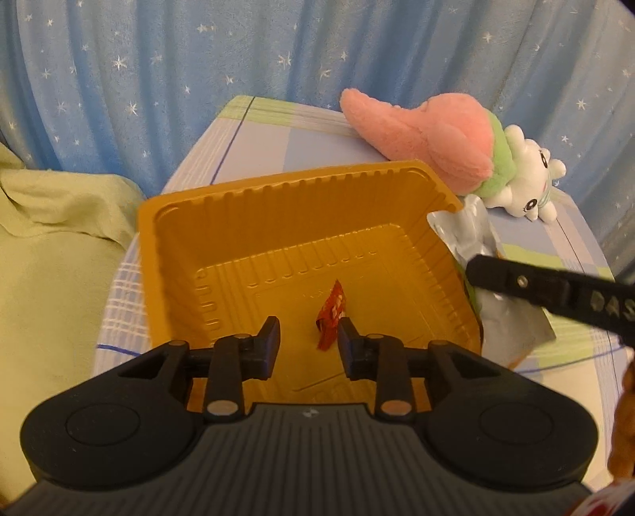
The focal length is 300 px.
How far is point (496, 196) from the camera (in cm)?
34.7
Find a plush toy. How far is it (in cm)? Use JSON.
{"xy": [526, 194], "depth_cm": 33.7}
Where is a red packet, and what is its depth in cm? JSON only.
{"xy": [333, 309], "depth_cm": 21.8}
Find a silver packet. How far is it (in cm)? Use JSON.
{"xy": [516, 326], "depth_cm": 14.0}
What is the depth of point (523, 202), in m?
0.345
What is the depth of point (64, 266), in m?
0.556
